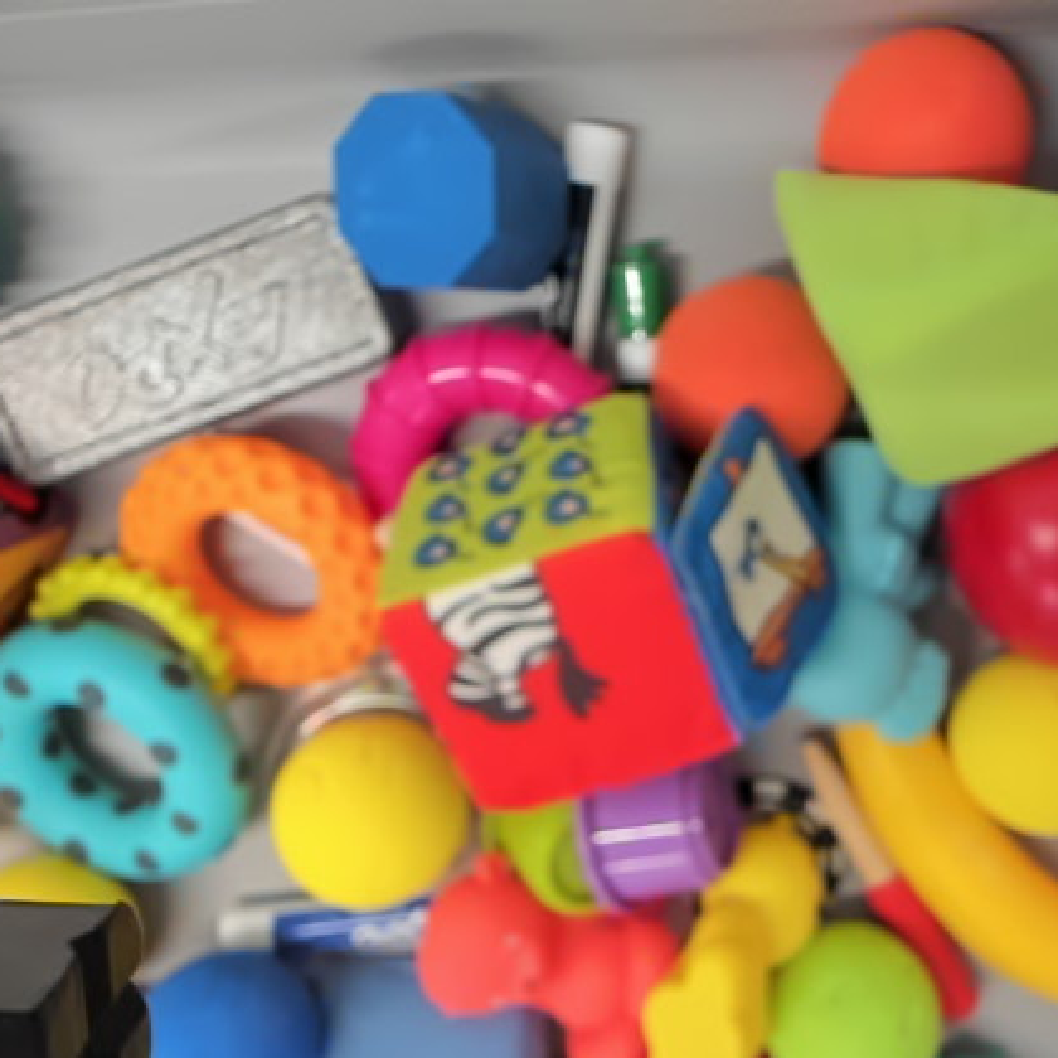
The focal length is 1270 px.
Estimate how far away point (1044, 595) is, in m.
0.379
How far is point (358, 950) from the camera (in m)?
0.462
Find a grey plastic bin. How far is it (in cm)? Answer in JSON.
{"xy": [147, 114], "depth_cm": 39.3}
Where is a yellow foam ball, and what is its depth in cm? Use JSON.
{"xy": [366, 807], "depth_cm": 39.1}
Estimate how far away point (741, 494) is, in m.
0.342
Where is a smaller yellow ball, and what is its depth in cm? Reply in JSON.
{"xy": [1051, 741], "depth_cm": 40.6}
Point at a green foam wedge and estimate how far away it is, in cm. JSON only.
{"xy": [976, 316], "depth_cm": 32.2}
